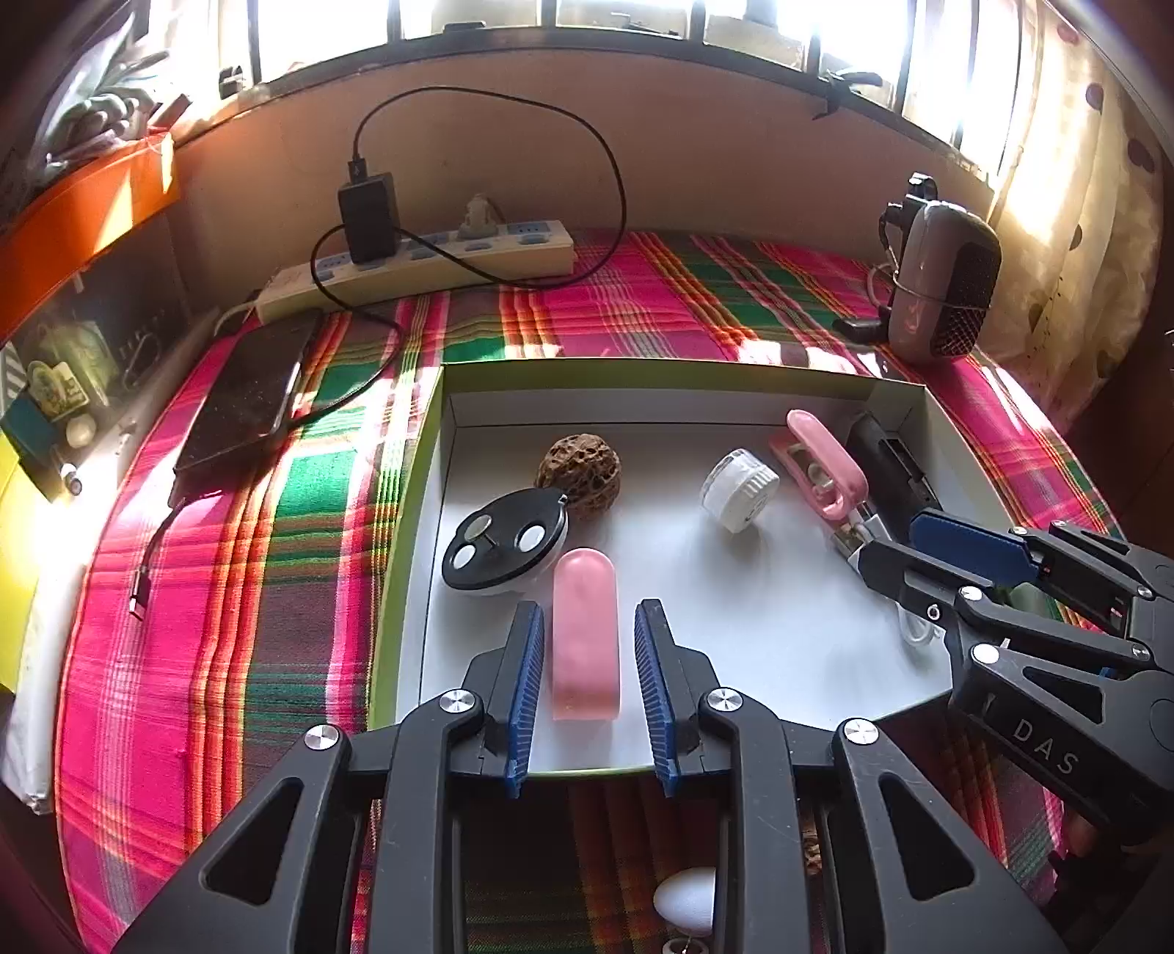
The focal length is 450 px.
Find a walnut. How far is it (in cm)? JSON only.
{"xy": [580, 465], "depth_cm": 14.9}
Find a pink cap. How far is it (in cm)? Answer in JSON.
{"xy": [584, 632], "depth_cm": 11.6}
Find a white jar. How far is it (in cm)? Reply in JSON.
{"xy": [739, 489], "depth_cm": 15.0}
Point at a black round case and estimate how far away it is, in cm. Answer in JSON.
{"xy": [507, 540], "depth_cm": 13.5}
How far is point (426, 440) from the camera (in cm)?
15.0
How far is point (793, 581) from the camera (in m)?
0.154
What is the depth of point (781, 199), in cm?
38.6
